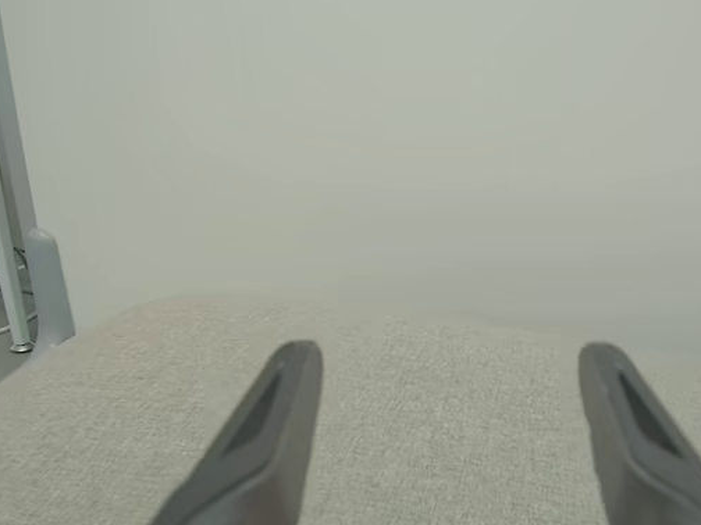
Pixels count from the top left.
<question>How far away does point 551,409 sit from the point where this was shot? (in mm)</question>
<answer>348 mm</answer>
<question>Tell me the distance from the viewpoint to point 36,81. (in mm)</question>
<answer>878 mm</answer>
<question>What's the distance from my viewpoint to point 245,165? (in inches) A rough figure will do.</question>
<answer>32 in</answer>
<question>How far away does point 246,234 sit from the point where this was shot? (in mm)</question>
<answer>852 mm</answer>
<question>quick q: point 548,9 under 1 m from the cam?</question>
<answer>Yes</answer>
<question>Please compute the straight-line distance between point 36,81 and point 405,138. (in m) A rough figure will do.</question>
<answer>0.45 m</answer>
